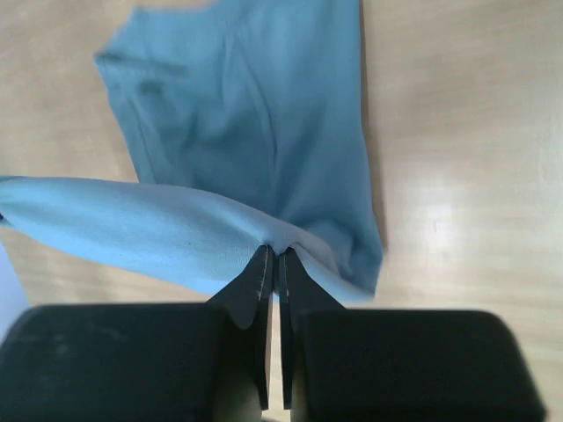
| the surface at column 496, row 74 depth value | 0.209 metres |
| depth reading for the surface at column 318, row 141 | 0.270 metres |
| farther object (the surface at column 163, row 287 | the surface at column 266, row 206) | the surface at column 163, row 287 |
